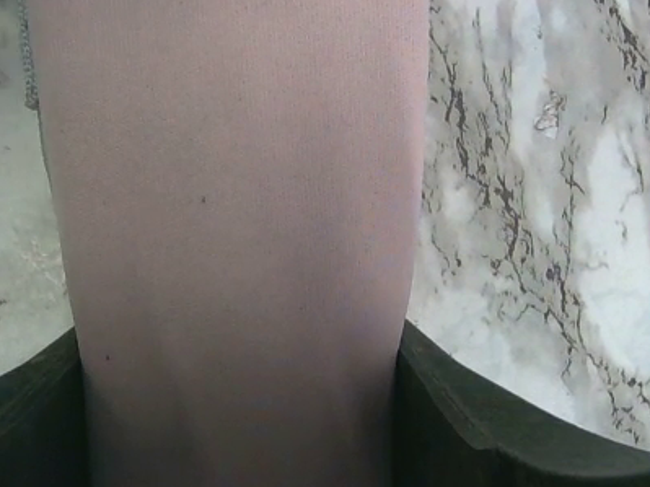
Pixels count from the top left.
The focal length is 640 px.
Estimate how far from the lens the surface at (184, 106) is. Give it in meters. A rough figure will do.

That's 0.10 meters.

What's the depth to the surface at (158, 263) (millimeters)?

102 millimeters, roughly.

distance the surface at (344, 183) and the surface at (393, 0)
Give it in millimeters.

roughly 30 millimeters

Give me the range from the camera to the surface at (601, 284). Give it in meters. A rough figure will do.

Around 0.18 meters.

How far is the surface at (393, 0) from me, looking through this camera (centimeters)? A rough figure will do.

I'd say 10 centimeters.

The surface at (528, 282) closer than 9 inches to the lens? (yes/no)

yes

